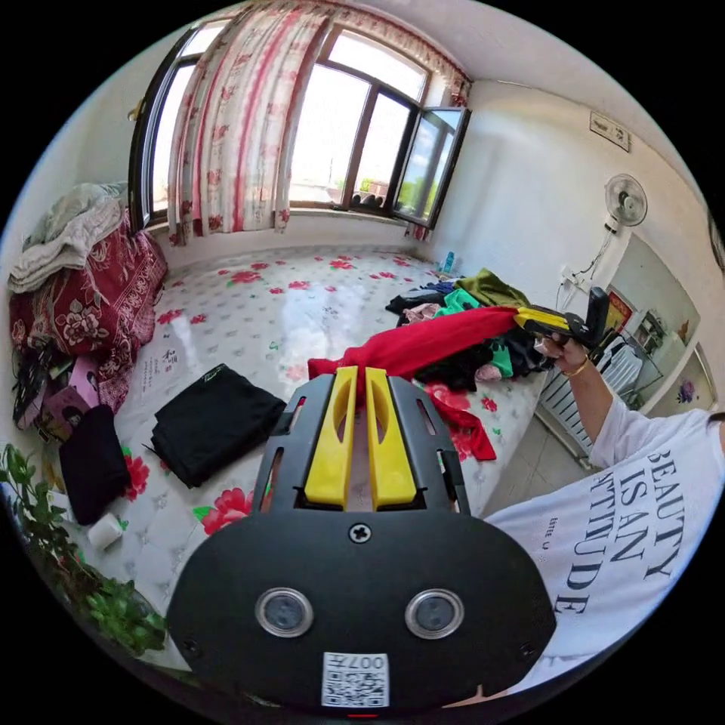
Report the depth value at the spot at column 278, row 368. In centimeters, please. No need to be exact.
Roughly 69 cm
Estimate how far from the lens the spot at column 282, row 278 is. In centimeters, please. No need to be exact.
Roughly 119 cm
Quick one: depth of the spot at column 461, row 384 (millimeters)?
Roughly 773 mm
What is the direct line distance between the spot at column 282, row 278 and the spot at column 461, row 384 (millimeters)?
Roughly 1160 mm
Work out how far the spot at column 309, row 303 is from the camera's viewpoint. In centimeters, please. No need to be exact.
Roughly 103 cm
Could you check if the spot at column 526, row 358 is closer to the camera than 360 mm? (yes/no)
No
